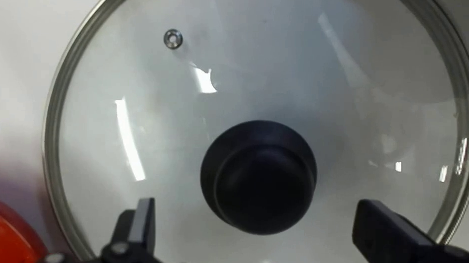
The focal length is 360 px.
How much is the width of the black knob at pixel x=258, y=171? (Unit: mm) About 56 millimeters, judging by the image.
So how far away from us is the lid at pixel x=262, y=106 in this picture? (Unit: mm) Roughly 215 millimeters.
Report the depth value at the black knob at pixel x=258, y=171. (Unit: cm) The black knob at pixel x=258, y=171 sits about 17.0 centimeters away.
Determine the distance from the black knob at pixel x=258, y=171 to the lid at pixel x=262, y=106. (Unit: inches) Roughly 2.4 inches in a straight line.
